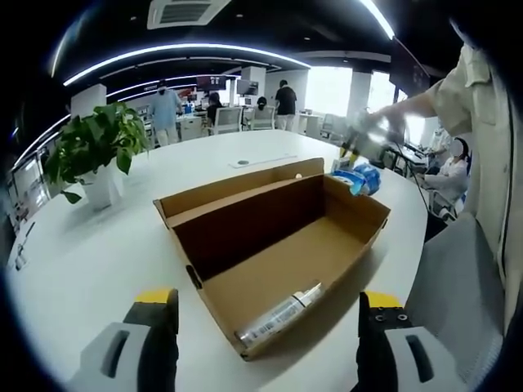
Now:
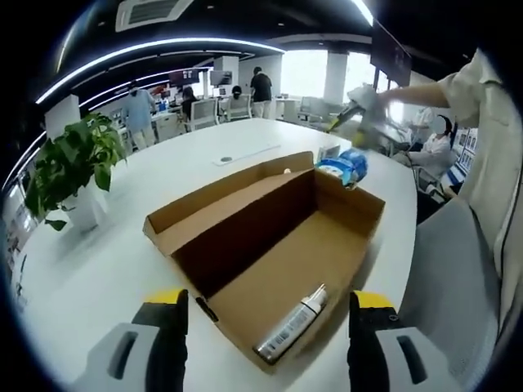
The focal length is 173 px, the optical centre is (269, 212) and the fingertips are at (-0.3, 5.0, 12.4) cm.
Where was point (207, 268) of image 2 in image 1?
[207, 252]
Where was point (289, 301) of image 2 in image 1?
[282, 294]
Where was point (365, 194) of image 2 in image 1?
[371, 201]
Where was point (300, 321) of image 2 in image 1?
[288, 314]
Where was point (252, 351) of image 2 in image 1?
[234, 336]
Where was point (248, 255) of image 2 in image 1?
[250, 247]
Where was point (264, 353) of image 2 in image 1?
[245, 341]
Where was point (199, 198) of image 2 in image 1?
[212, 190]
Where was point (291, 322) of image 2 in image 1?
[280, 314]
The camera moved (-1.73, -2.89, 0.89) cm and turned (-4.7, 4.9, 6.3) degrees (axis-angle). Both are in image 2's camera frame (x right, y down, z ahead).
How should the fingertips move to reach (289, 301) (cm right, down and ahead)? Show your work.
In image 1: (282, 294)
Lens distortion: too large to triangulate
Estimated depth ≈ 21.0 cm
Right of the camera ≈ 2.7 cm
Down from the camera ≈ 12.0 cm
Offset = (right, down, depth) - fingertips = (2.7, 12.0, 21.0) - (-0.3, 5.0, 12.4) = (3.0, 7.0, 8.6) cm
Between the fingers? no
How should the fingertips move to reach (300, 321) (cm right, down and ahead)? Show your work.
In image 1: (288, 314)
Lens distortion: too large to triangulate
Estimated depth ≈ 16.5 cm
Right of the camera ≈ 3.5 cm
Down from the camera ≈ 12.3 cm
Offset = (right, down, depth) - fingertips = (3.5, 12.3, 16.5) - (-0.3, 5.0, 12.4) = (3.8, 7.3, 4.1) cm
Between the fingers? no
